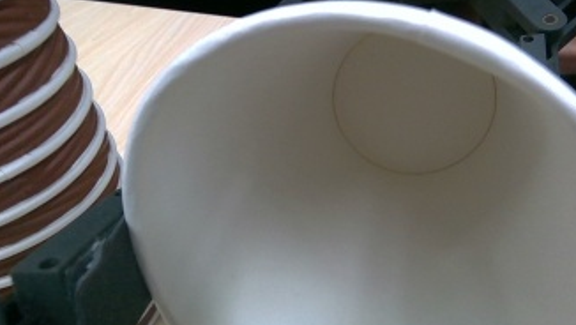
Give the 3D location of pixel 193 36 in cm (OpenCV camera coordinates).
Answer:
(-11.5, -15.5, 47.9)

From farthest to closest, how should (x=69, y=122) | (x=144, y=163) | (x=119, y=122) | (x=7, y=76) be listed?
1. (x=119, y=122)
2. (x=69, y=122)
3. (x=7, y=76)
4. (x=144, y=163)

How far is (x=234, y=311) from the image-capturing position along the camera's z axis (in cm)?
8.0

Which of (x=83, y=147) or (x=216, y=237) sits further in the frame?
(x=83, y=147)

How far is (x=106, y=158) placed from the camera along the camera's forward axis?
161mm

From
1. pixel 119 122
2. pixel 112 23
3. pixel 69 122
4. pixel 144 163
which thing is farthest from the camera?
pixel 112 23

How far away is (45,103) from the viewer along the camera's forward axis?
12.3 centimetres

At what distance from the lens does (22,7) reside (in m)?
0.113

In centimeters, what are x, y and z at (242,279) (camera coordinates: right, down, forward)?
(-1.0, 2.5, 8.3)

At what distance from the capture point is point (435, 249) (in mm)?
89

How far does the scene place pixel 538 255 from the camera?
6.6 centimetres

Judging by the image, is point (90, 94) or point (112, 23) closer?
point (90, 94)

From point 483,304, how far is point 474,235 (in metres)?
0.016

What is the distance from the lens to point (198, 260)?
7.6 cm

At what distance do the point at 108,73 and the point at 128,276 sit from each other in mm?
402

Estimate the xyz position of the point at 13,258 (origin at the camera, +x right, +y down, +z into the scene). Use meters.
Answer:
(-0.093, 0.033, 0.134)

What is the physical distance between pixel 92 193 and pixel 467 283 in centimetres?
13.5

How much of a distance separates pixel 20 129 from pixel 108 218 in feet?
0.247

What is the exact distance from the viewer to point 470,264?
8.1cm

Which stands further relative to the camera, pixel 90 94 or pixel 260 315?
pixel 90 94

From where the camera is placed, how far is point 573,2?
128mm

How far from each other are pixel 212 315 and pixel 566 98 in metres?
0.070
